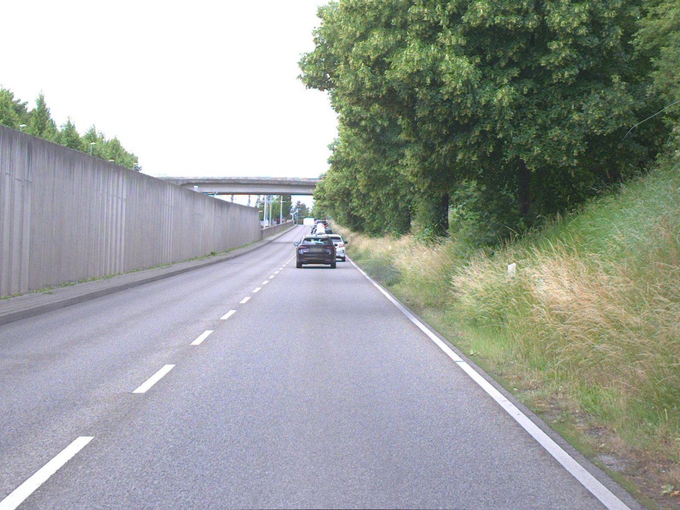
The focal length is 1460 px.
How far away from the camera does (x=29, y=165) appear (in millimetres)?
29287

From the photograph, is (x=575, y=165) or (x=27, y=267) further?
(x=27, y=267)

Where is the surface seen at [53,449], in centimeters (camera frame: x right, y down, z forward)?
(-202, 136, 1024)

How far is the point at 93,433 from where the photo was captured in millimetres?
11074

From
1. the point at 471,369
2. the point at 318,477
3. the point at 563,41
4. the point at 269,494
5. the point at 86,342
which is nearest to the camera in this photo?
the point at 269,494

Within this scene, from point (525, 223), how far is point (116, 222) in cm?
1600

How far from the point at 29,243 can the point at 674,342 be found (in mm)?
18441

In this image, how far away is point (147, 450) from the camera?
10.2 metres

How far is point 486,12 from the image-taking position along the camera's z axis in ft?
87.0

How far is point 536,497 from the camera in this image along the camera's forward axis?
27.9ft

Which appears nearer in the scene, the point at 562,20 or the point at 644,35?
the point at 562,20

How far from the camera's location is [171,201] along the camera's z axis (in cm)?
5478

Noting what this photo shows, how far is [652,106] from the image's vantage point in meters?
26.0

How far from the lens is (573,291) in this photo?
16464 millimetres

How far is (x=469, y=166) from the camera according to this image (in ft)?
101

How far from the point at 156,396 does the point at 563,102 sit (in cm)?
1518

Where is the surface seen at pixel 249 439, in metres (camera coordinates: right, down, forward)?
(-0.68, 1.37, 10.89)

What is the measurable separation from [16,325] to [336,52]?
364 inches

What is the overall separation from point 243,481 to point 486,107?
1818 cm

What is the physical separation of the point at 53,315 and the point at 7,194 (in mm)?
2569

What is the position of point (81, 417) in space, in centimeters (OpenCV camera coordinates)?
(-213, 133, 1202)

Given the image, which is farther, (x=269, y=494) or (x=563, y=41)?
(x=563, y=41)

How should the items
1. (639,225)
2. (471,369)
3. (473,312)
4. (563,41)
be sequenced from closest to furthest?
(471,369) < (639,225) < (473,312) < (563,41)
